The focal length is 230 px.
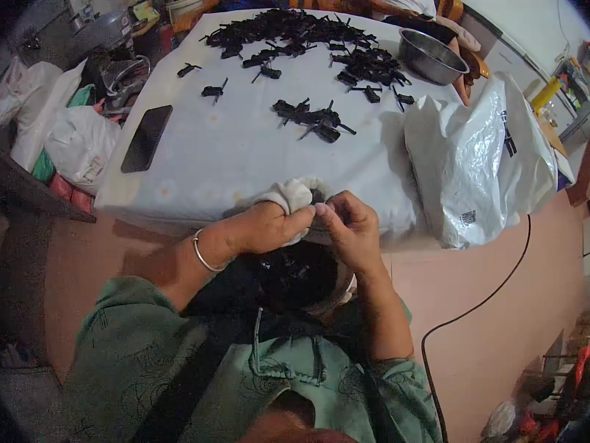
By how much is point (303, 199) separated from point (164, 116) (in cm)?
38.5

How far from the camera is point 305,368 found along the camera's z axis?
233 millimetres

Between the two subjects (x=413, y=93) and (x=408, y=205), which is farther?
(x=413, y=93)

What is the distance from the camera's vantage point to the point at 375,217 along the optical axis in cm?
27.0

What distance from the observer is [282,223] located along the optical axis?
241mm

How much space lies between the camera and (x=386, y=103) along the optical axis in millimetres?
428

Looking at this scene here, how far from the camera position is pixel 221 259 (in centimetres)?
25.5

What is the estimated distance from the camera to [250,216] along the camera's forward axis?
0.804 ft

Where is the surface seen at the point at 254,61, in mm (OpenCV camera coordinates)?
(-101, -391, 448)

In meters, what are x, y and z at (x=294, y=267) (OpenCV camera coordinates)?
(-0.003, 0.141, 0.683)

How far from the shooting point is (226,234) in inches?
9.69

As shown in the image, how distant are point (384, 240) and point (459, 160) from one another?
0.649ft

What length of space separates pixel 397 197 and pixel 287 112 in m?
0.253

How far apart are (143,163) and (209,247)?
0.829ft

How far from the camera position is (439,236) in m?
0.325

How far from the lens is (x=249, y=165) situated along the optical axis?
0.359 metres

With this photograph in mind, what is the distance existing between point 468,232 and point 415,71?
0.484 meters

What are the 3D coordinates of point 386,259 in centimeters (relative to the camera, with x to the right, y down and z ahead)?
(36.5, 15.2, 84.3)

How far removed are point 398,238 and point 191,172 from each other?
1.253 feet
